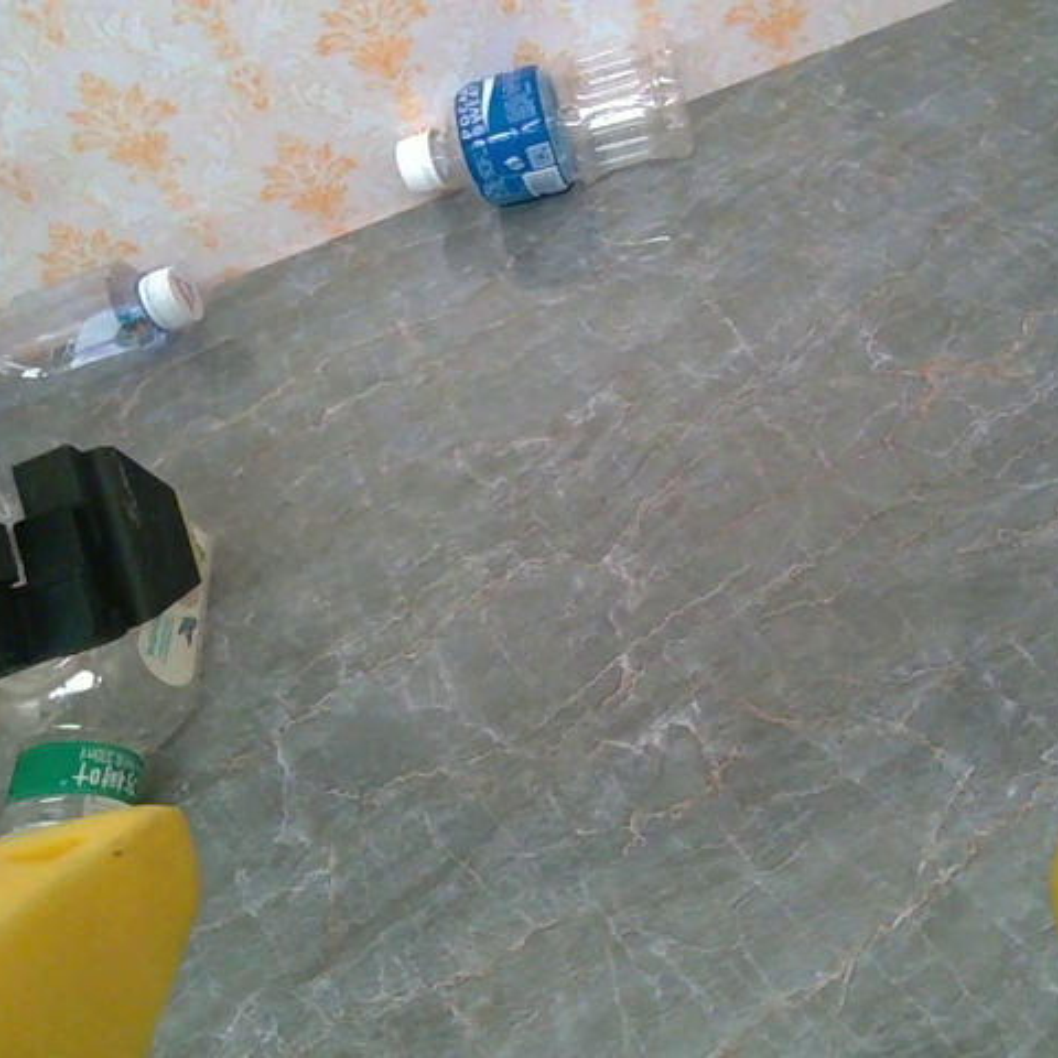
Ignore everything else; how wide is the white cap seen at (175,307) (centimetres)? Answer: For the white cap seen at (175,307), the width is 2.8 cm.
Grasp planning: width of the blue label seen at (508,133) (centimetres)? Answer: The estimated width of the blue label seen at (508,133) is 4.9 cm.
Tell me the distance between the camera and the blue label seen at (508,133). (in centimetres) Answer: The estimated depth of the blue label seen at (508,133) from the camera is 44.4 cm.
